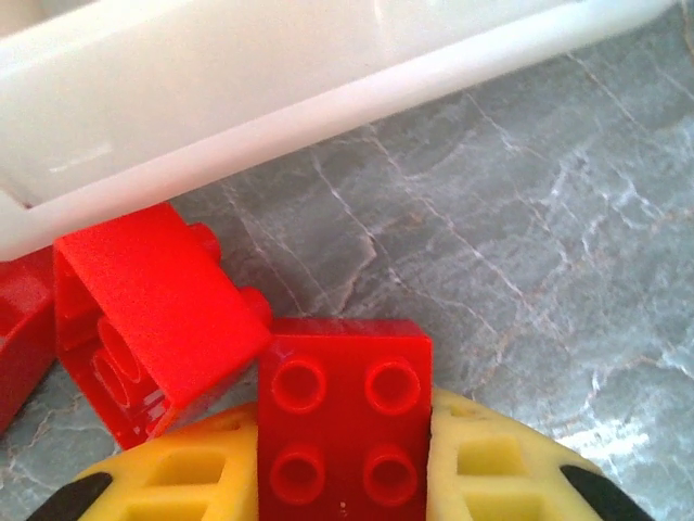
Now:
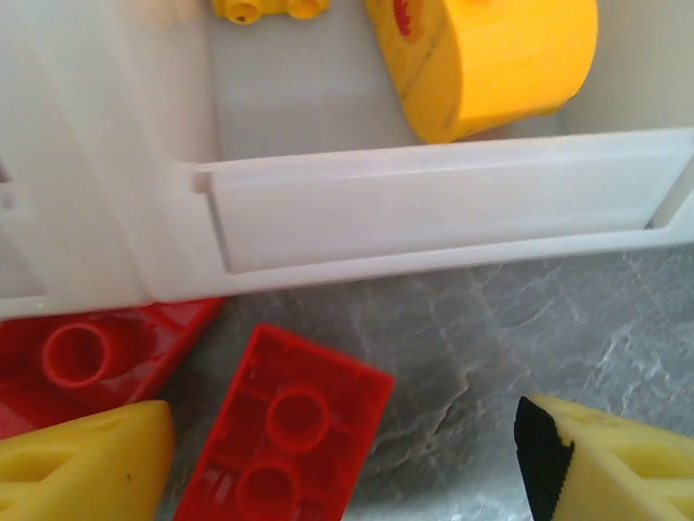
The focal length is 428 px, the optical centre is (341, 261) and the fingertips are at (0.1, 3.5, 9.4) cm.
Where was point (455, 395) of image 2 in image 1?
[361, 265]
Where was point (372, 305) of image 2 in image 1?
[246, 175]
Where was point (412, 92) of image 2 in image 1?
out of view
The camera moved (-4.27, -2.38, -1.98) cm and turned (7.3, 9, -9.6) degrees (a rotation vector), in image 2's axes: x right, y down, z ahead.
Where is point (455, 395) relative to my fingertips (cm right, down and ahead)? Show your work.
Match in image 1: (361, 265)
Lens distortion: small
Corrected for the turn = (361, 265) rotated by (-7.3, -9, 9.6) degrees = (288, 318)
Disparity in x = 288 − 455 = -167 px
Pixels from centre = 288 − 341 = -53 px
Depth = (focal length × move right − pixels from centre × move ahead) / disparity = (428 × (-4.27) − (-53) × (-1.98)) / (-167) = (-1827.56 − 104.94) / (-167) = -1932.5 / (-167) = 11.6 cm
Right of the camera = (x − centre x) × depth / focal length = (455 − 341) × 11.6 / 428 = 3.1 cm
Down from the camera = (y − centre y) × depth / focal length = (395 − 261) × 11.6 / 428 = 3.6 cm
From the fingertips = (right, down, depth) − fingertips = (3.1, 3.6, 11.6) − (0.1, 3.5, 9.4) = (3.0, 0.1, 2.2) cm
Between the fingers? no
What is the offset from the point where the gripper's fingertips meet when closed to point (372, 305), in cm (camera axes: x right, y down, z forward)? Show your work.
Match in image 1: (246, 175)
Lens distortion: small
Corrected for the turn = (246, 175) rotated by (-7.3, -9, 9.6) degrees = (187, 207)
Disparity in x = 187 − 372 = -185 px
Pixels from centre = 187 − 341 = -154 px
Depth = (focal length × move right − pixels from centre × move ahead) / disparity = (428 × (-4.27) − (-154) × (-1.98)) / (-185) = (-1827.56 − 304.92) / (-185) = -2132.48 / (-185) = 11.5 cm
Right of the camera = (x − centre x) × depth / focal length = (372 − 341) × 11.5 / 428 = 0.8 cm
Down from the camera = (y − centre y) × depth / focal length = (305 − 261) × 11.5 / 428 = 1.2 cm
From the fingertips = (right, down, depth) − fingertips = (0.8, 1.2, 11.5) − (0.1, 3.5, 9.4) = (0.7, -2.3, 2.1) cm
Between the fingers? no
